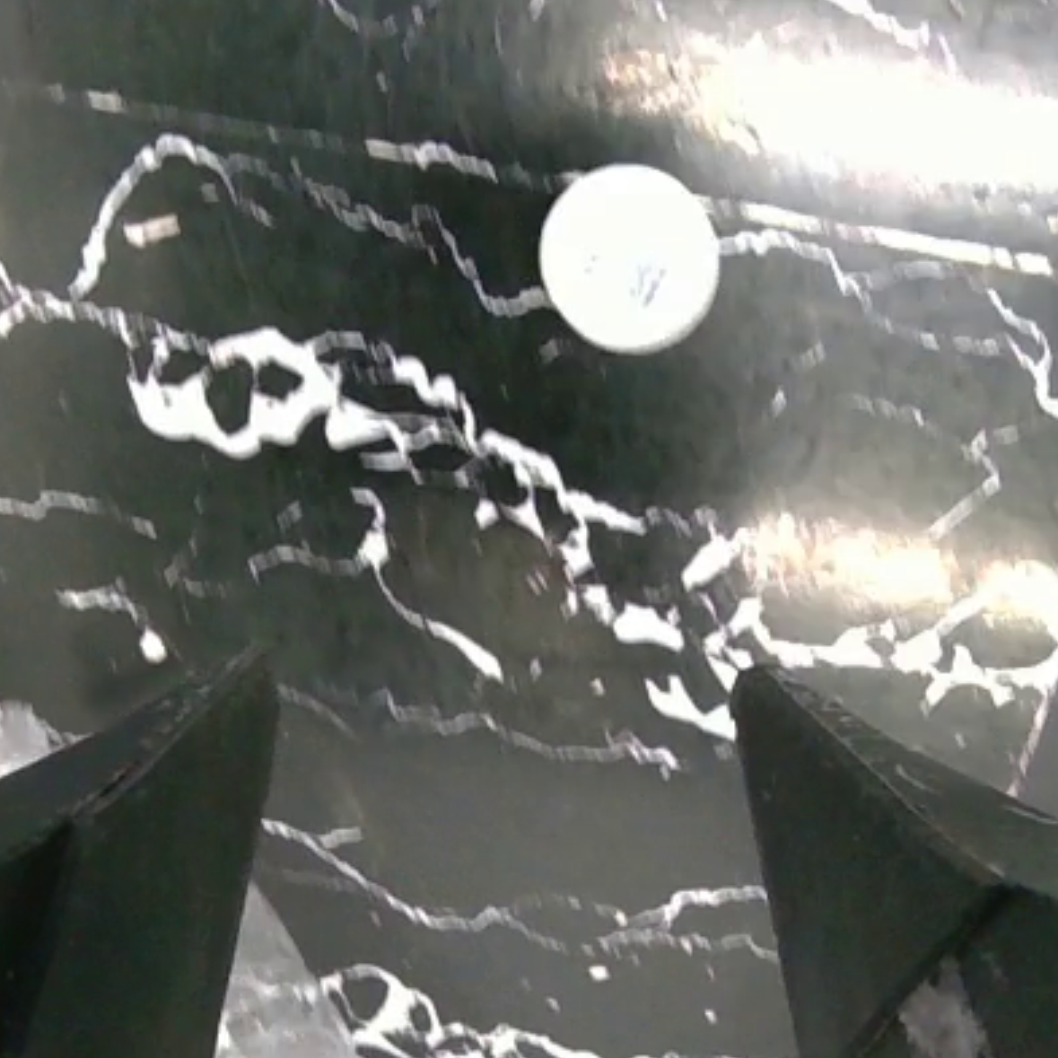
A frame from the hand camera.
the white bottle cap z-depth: 7.9 inches
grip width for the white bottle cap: 1.3 inches
